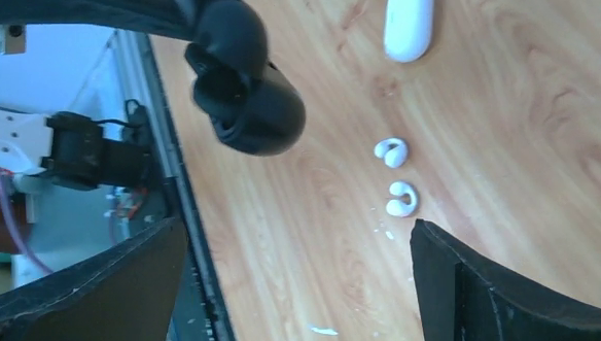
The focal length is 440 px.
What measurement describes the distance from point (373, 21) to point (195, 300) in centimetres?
36.0

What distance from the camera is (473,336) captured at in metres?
0.085

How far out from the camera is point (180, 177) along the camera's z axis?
57.8 cm

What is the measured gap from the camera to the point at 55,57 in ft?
2.619

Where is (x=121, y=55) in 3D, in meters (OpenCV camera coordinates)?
(-0.304, -0.197, 0.761)

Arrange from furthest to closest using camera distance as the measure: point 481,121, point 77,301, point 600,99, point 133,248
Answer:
point 481,121 → point 600,99 → point 133,248 → point 77,301

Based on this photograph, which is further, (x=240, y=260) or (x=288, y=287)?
(x=240, y=260)

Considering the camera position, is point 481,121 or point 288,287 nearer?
point 481,121

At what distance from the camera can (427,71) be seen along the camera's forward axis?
0.355 m

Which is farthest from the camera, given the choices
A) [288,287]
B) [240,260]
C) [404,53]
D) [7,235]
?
[7,235]

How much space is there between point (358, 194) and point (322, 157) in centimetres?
5.7

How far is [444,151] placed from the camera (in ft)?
1.095

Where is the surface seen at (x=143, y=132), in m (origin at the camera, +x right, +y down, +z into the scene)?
(-0.229, -0.055, 0.650)

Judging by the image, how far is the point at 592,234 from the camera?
260 mm

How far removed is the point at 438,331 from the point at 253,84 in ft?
0.262

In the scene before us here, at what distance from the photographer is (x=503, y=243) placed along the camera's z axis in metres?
0.294

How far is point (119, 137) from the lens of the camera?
692 millimetres

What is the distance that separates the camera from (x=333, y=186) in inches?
15.82

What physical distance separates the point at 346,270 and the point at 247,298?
130 mm

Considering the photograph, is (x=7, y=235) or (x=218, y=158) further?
(x=7, y=235)

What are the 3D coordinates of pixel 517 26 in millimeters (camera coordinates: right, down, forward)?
(155, -103, 311)

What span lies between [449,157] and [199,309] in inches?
13.16

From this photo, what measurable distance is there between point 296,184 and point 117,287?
0.337m
